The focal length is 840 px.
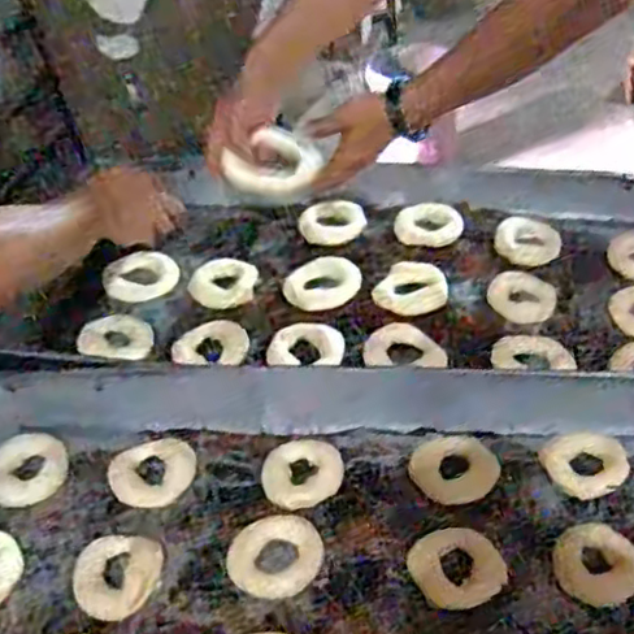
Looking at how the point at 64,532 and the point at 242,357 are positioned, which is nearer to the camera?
the point at 64,532

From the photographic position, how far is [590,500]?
719 mm

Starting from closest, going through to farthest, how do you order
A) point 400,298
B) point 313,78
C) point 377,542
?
point 377,542, point 400,298, point 313,78

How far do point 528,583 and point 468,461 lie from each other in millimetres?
135

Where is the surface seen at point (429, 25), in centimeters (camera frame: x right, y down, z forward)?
(14.7, -36.3, 111.1)

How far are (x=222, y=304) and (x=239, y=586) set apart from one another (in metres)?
0.40

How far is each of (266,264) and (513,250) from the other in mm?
299

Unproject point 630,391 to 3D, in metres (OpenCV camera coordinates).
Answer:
(0.301, 0.072, 0.772)

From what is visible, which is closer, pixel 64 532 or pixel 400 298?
pixel 64 532

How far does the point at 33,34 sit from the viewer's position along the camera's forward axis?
1111 mm

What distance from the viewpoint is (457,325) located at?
936 millimetres

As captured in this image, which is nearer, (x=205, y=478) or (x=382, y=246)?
(x=205, y=478)

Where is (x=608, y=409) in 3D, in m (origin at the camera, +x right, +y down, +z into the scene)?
(0.279, 0.089, 0.769)

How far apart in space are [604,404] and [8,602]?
0.56 meters

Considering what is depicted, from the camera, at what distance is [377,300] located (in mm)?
951

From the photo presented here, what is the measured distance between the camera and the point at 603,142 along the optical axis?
1.30m

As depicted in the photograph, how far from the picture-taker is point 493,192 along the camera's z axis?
114.6 cm

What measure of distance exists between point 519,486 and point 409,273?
31.1 cm

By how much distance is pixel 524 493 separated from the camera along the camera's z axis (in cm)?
72.8

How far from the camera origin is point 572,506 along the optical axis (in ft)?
2.35

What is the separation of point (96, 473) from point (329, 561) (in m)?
0.26

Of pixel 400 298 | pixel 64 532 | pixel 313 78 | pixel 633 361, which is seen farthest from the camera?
pixel 313 78

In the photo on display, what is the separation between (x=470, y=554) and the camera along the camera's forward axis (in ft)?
2.22
